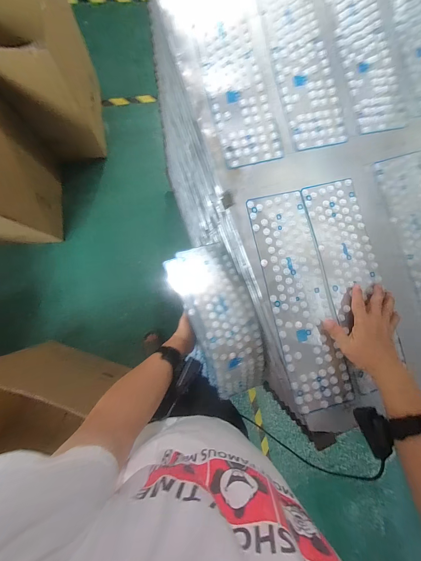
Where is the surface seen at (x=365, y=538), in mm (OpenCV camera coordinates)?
(846, 1414, 1276)

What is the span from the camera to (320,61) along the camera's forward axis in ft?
1.58

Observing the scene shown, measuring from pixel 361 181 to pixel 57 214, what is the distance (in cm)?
150.8

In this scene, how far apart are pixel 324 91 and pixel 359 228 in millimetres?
291

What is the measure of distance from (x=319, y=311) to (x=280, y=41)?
1.809 ft

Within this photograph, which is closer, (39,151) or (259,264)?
(259,264)

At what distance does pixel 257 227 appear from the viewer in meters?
0.46

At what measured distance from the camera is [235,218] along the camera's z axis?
0.46 metres

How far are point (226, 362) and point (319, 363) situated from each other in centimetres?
18.2

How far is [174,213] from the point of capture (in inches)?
62.95

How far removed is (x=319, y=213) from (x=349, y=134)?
0.18 metres

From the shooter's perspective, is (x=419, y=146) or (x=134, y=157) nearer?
(x=419, y=146)

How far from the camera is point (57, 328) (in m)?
1.40

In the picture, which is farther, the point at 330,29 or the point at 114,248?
the point at 114,248

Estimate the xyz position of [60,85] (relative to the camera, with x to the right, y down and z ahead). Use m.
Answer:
(-0.573, -0.748, 0.893)

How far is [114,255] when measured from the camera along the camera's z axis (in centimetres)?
160.3

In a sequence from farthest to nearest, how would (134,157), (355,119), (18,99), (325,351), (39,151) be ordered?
(134,157) > (39,151) > (18,99) > (355,119) > (325,351)

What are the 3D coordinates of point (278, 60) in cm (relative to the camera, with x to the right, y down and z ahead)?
(13.8, -44.8, 47.5)

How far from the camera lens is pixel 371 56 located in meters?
0.50

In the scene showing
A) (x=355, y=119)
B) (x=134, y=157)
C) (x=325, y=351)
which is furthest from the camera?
(x=134, y=157)

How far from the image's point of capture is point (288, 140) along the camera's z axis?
47.4 centimetres

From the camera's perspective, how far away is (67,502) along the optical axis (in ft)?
0.67

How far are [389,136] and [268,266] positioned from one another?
0.39 meters
